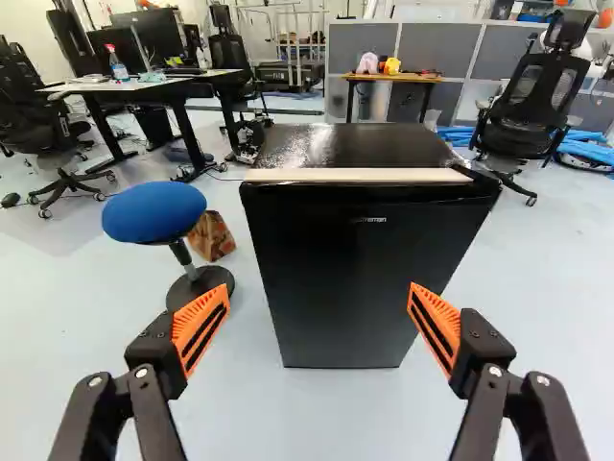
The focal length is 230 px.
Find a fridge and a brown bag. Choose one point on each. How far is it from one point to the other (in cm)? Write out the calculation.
Fridge: at (360, 259), depth ≈ 50.1 cm
Brown bag: at (210, 235), depth ≈ 124.9 cm
Difference across the image ≈ 67.5 cm
Depth difference = 124.9 - 50.1 = 74.8 cm
Straight-line distance = sqrt(difference across the image^2 + depth difference^2) = sqrt(67.5^2 + 74.8^2) = 100.8 cm
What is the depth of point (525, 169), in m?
2.269
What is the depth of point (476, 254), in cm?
137.1
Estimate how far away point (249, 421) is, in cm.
77.6
